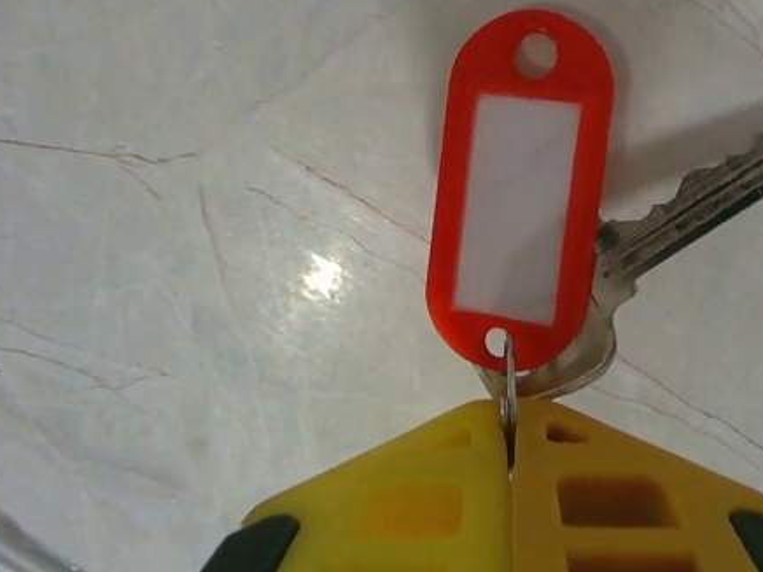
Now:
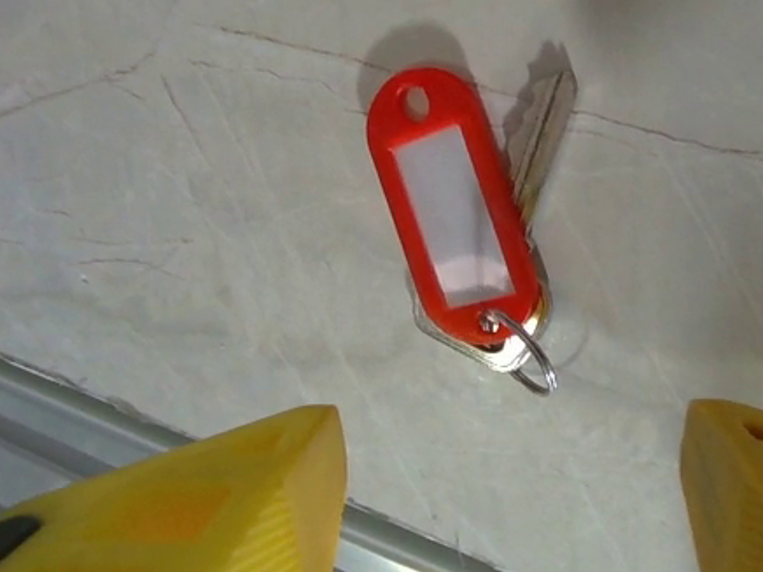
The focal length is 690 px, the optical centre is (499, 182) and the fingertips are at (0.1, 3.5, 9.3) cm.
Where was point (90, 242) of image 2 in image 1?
[20, 329]
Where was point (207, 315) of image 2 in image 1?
[164, 461]
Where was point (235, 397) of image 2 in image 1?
[170, 554]
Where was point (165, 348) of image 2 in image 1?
[90, 477]
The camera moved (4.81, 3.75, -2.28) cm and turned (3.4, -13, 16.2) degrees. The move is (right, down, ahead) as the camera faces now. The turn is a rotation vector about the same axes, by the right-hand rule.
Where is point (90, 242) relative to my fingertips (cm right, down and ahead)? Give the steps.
Match in image 1: (20, 329)
Lens distortion: small
With the camera's turn undone = (20, 329) rotated by (-3.4, 13, -16.2) degrees = (273, 449)
Parallax in y = 449 - 242 = 207 px
Pixels from centre = 449 - 182 = 267 px
Depth = (focal length * move down - pixels from centre * move ahead) / parallax = (690 * 3.75 - 267 * (-2.28)) / 207 = (2587.5 - (-608.76)) / 207 = 3196.26 / 207 = 15.4 cm
Right of the camera = (x - centre x) * depth / focal length = (90 - 499) * 15.4 / 690 = -9.1 cm
Down from the camera = (y - centre y) * depth / focal length = (242 - 182) * 15.4 / 690 = 1.3 cm
Offset = (right, down, depth) - fingertips = (-9.1, 1.3, 15.4) - (0.1, 3.5, 9.3) = (-9.2, -2.2, 6.1) cm
Between the fingers? no
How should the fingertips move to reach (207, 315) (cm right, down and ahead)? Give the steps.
Match in image 1: (164, 461)
Lens distortion: small
With the camera's turn undone = (164, 461) rotated by (-3.4, 13, -16.2) degrees = (423, 548)
Parallax in y = 548 - 315 = 233 px
Pixels from centre = 548 - 182 = 366 px
Depth = (focal length * move down - pixels from centre * move ahead) / parallax = (690 * 3.75 - 366 * (-2.28)) / 233 = (2587.5 - (-834.48)) / 233 = 3421.98 / 233 = 14.7 cm
Right of the camera = (x - centre x) * depth / focal length = (207 - 499) * 14.7 / 690 = -6.2 cm
Down from the camera = (y - centre y) * depth / focal length = (315 - 182) * 14.7 / 690 = 2.8 cm
Offset = (right, down, depth) - fingertips = (-6.2, 2.8, 14.7) - (0.1, 3.5, 9.3) = (-6.3, -0.7, 5.4) cm
Between the fingers? no
